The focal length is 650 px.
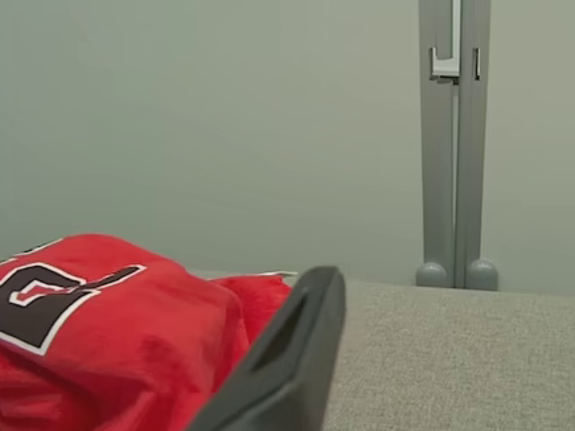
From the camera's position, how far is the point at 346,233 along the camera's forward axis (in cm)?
68.4

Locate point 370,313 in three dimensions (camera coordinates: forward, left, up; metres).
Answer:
(0.433, -0.055, -0.066)

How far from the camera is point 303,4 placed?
60.0 cm

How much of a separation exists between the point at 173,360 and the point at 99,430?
4.3cm

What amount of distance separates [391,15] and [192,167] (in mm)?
261

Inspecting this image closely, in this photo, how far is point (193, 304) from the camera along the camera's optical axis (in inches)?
14.20

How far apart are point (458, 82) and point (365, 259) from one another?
0.215 metres

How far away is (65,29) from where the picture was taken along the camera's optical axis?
27.07 inches

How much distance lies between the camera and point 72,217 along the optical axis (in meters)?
0.785

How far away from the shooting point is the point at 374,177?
64.9 centimetres

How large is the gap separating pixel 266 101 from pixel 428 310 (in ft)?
0.992

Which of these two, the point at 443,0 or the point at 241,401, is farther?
the point at 443,0

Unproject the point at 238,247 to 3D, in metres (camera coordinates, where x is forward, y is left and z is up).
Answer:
(0.730, 0.050, -0.035)

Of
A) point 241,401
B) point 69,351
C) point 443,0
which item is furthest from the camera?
point 443,0

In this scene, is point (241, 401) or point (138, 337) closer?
point (241, 401)

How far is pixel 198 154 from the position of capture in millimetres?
698

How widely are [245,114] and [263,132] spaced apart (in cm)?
2.5

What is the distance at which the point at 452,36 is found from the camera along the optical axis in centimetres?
56.6

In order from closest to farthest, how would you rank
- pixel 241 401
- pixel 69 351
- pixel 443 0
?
1. pixel 241 401
2. pixel 69 351
3. pixel 443 0

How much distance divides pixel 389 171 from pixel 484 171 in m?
0.095

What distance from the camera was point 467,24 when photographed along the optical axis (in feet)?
1.827

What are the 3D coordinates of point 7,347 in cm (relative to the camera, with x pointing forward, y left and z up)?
(30.8, 11.6, -5.6)

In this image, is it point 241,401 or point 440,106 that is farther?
point 440,106
